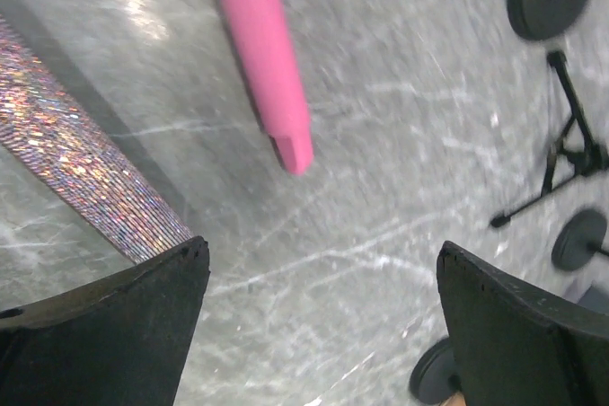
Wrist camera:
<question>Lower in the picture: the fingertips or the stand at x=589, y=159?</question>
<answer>the fingertips</answer>
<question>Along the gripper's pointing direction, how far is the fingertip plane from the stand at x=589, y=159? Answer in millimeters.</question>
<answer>205</answer>
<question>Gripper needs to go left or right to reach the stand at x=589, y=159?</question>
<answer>right</answer>
